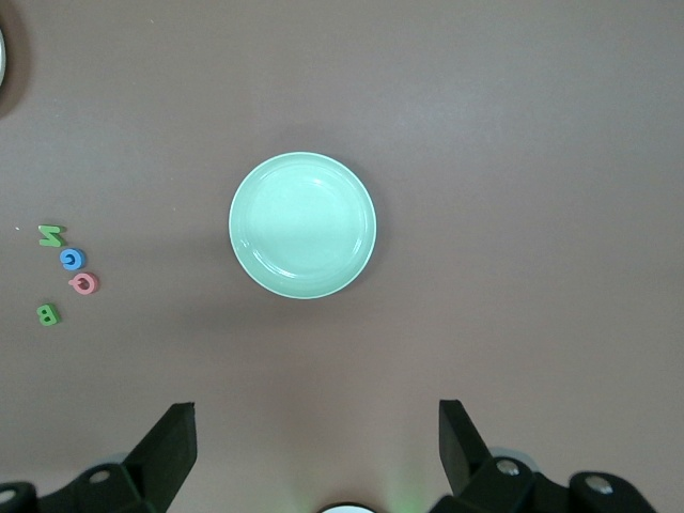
Lining up the fingers on the plate at (302, 213) means moving them 42 mm left and 74 mm up.
From the viewpoint of this photo, the plate at (302, 213) is 571 mm away.
